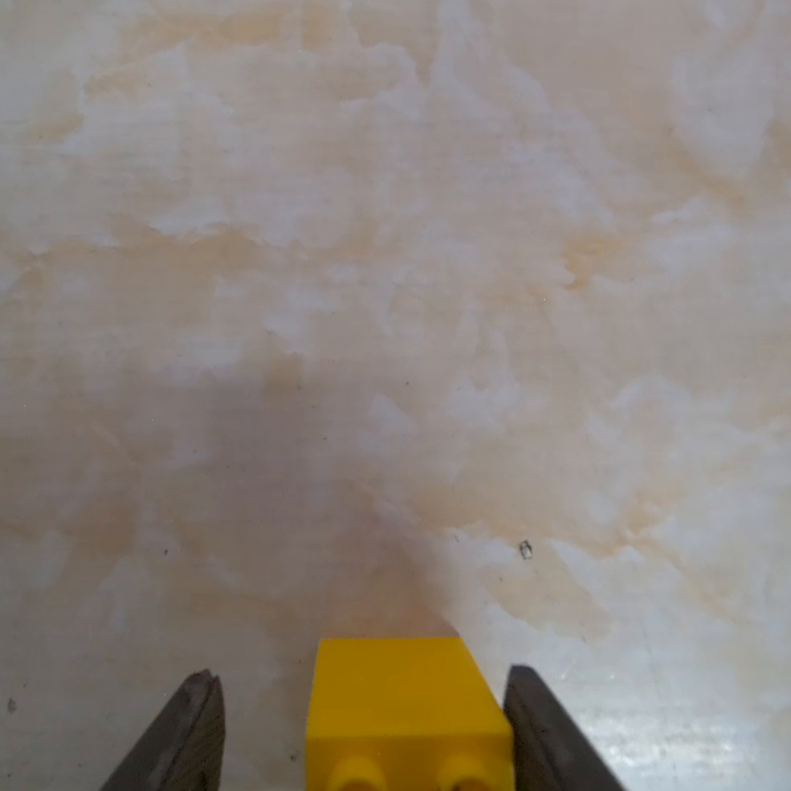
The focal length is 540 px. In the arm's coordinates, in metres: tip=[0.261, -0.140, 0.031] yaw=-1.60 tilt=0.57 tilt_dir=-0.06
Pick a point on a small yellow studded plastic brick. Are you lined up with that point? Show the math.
Small yellow studded plastic brick: pixel (407, 715)
Where the gripper would land: (353, 705)
Gap right in the picture ≈ 0.008 m
Gap up in the picture ≈ 0.004 m
Picture right, in the arm's axes = (cos(yaw), sin(yaw)) = (cos(-1.60), sin(-1.60)) = (-0.029, -1.000)
Picture up, in the arm's axes = (-sin(yaw), cos(yaw)) = (1.000, -0.029)
Move = gap right × picture right + gap up × picture up = 0.008 × (-0.029, -1.000) + 0.004 × (1.000, -0.029) = (0.004, -0.008) m
Goal = tip + move = (0.261, -0.140) + (0.004, -0.008) = (0.265, -0.148) m
Distance to move = √(0.004² + (-0.008)²) = 0.009 m
Lined up (within 0.02 m)? 0.009 < 0.02, so yes
